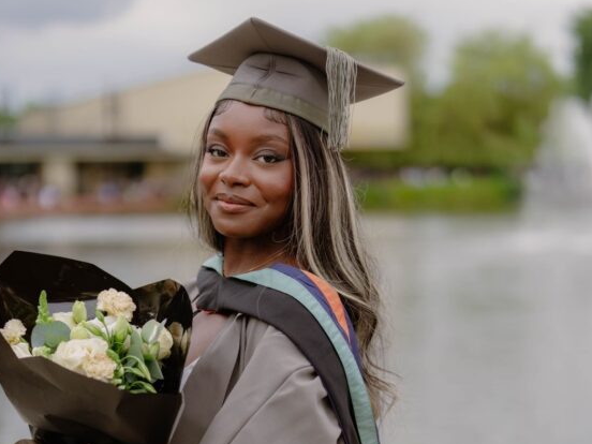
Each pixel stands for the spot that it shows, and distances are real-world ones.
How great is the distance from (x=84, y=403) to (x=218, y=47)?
0.83 m

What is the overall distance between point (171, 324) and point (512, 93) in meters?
52.8

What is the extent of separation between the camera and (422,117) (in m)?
51.6

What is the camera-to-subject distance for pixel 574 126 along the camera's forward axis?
3026cm

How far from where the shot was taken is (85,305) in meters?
1.99

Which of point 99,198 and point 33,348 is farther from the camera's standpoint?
point 99,198

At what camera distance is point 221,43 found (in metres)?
2.13

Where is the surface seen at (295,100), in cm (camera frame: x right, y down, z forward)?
(0, -24, 203)

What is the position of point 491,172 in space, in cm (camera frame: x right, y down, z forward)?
(1056, -269, 5537)

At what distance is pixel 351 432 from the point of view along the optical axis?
1.84 metres

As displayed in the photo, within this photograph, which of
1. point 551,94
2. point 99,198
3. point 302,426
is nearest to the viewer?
point 302,426

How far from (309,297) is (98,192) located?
47.9 metres

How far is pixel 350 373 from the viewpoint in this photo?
1.87m

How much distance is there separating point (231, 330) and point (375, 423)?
0.35m

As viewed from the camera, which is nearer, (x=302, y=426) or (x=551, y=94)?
(x=302, y=426)

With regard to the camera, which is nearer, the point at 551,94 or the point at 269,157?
the point at 269,157

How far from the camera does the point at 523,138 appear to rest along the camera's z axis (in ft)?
167

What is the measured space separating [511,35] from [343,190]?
2160 inches

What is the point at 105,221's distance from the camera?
32854mm

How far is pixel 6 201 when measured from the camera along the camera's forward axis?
41.9 metres

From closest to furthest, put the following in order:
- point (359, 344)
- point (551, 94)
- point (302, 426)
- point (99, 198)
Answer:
point (302, 426)
point (359, 344)
point (99, 198)
point (551, 94)

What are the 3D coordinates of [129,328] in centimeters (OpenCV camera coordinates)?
(-30, 19, 184)

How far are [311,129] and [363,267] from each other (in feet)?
1.02
